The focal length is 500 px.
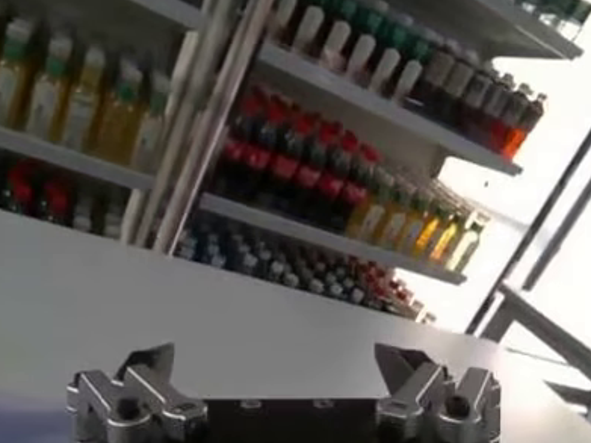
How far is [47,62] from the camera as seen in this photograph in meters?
0.93

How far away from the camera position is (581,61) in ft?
6.97

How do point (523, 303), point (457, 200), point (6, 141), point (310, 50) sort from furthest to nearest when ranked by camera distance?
point (457, 200) → point (523, 303) → point (310, 50) → point (6, 141)

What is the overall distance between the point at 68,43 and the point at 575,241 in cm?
242.6

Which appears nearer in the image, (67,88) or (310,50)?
(67,88)

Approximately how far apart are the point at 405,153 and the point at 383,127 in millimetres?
137

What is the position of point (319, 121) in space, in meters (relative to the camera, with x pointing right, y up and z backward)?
(0.064, 0.277, -1.411)

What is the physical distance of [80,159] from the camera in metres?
0.99

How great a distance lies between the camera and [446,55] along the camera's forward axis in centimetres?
127.7

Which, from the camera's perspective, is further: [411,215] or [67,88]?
[411,215]

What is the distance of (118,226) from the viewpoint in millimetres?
1130

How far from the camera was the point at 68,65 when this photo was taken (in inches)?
38.14

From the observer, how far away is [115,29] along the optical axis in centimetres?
123.6

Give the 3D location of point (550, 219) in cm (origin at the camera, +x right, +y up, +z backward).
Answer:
(119.1, 0.5, -246.0)

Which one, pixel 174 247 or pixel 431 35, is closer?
pixel 174 247

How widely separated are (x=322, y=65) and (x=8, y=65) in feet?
2.18

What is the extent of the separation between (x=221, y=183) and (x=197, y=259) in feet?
0.71

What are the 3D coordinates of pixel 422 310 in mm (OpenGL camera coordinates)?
(389, -277, -1586)

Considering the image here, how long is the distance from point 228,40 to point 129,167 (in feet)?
1.11

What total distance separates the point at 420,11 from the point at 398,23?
357mm

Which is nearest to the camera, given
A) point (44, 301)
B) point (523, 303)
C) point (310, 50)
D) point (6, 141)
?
point (44, 301)

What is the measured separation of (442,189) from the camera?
1.54 meters

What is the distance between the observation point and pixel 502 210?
2372 mm
